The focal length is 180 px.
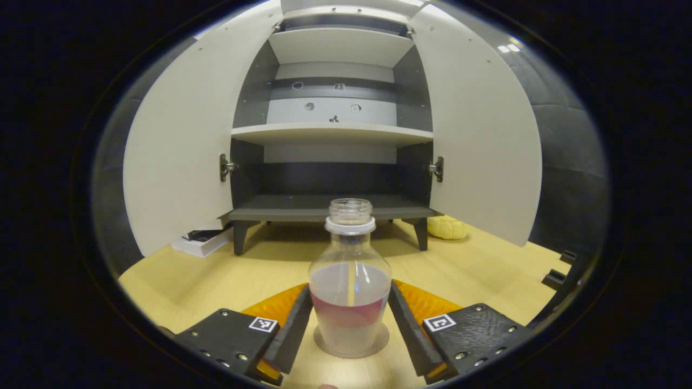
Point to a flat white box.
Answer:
(200, 240)

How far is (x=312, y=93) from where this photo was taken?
53.3 cm

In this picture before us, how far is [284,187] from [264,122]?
279mm

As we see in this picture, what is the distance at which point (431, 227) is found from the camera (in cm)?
48.3

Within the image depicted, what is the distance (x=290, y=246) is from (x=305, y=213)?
0.165m

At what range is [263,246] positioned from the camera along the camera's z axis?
0.423 meters

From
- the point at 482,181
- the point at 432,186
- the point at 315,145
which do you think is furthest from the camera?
the point at 315,145

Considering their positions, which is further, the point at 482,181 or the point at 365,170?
the point at 365,170

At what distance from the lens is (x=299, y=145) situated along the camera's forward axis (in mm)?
504

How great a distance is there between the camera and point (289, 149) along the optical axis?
52.4 centimetres

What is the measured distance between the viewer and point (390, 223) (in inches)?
24.30

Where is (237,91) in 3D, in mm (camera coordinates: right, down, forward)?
(-275, -302, 287)

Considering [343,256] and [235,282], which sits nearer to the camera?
[343,256]

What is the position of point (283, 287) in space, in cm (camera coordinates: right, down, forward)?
(-12.3, 19.9, 27.8)

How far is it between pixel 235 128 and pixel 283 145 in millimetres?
189

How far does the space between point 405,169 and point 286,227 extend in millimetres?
453

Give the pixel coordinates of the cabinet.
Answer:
(329,208)

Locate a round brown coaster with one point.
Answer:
(378, 342)

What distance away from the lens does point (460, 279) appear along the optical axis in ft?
0.938

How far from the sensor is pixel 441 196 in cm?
35.5
